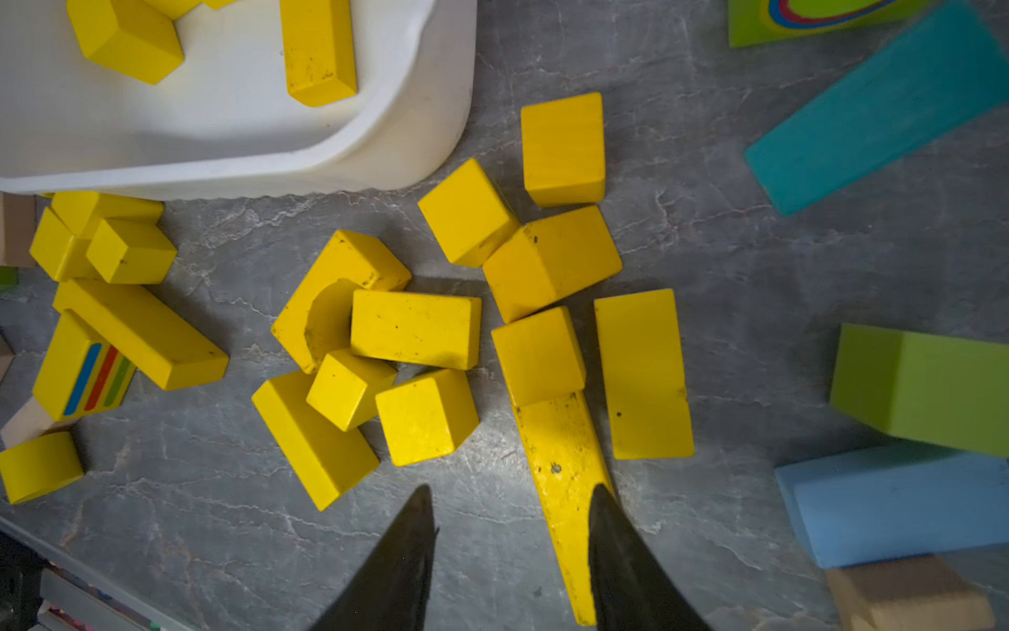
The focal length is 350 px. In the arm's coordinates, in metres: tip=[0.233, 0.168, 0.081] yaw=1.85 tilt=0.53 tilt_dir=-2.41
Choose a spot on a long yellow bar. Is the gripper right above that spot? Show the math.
Long yellow bar: at (557, 464)
Going straight down, the gripper lands at: (541, 438)
Error right in the picture ≈ 0.006 m
Error up in the picture ≈ -0.010 m
Picture right, in the arm's axes = (cos(yaw), sin(yaw)) = (cos(1.85), sin(1.85)) = (-0.276, 0.961)
Picture up, in the arm's axes = (-sin(yaw), cos(yaw)) = (-0.961, -0.276)
Move = error right × picture right + error up × picture up = 0.006 × (-0.276, 0.961) + (-0.010) × (-0.961, -0.276) = (0.008, 0.009) m
New position = tip + move = (0.233, 0.168) + (0.008, 0.009) = (0.241, 0.177) m
Length of the move = √(0.008² + 0.009²) = 0.012 m
Lined up (within 0.02 m)? 0.012 < 0.02, so yes
